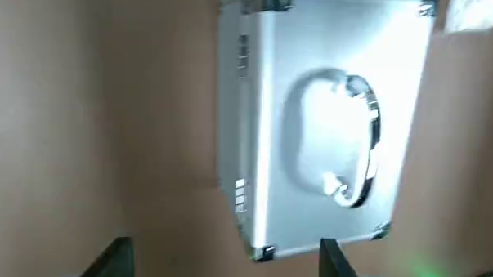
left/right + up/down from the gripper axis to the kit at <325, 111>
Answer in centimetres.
7.4 right, 6.0 up
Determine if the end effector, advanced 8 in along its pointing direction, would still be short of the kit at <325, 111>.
No.
